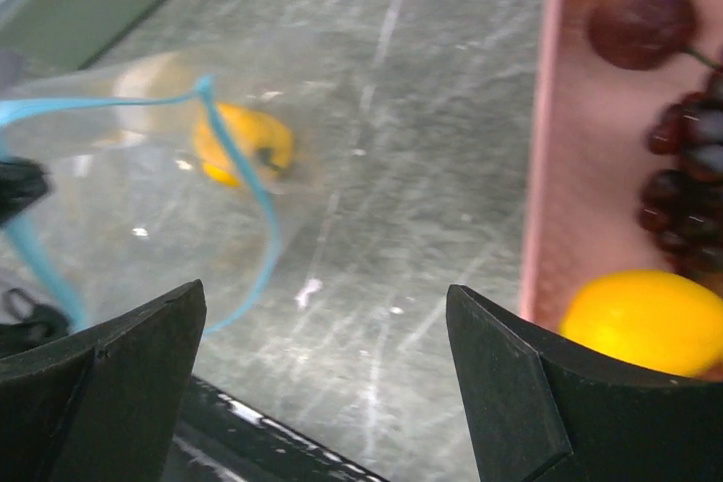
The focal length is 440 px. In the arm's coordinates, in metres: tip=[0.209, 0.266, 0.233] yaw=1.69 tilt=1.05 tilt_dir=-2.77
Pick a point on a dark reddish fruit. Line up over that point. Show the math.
Dark reddish fruit: at (643, 30)
Going straight down, the gripper lands at: (449, 294)
Gap right in the image: about 0.137 m
Gap up in the image: about 0.165 m
Image right, in the arm's axes = (cos(yaw), sin(yaw)) = (cos(1.69), sin(1.69)) = (-0.119, 0.993)
Image up, in the arm's axes = (-sin(yaw), cos(yaw)) = (-0.993, -0.119)
Move = gap right * image right + gap up * image up = 0.137 * (-0.119, 0.993) + 0.165 * (-0.993, -0.119) = (-0.180, 0.116) m
Goal = tip + move = (0.209, 0.266) + (-0.180, 0.116) = (0.029, 0.382) m
Distance to move = sqrt((-0.180)^2 + 0.116^2) = 0.214 m
Already lined up (within 0.02 m)? 0.214 >= 0.02, so no
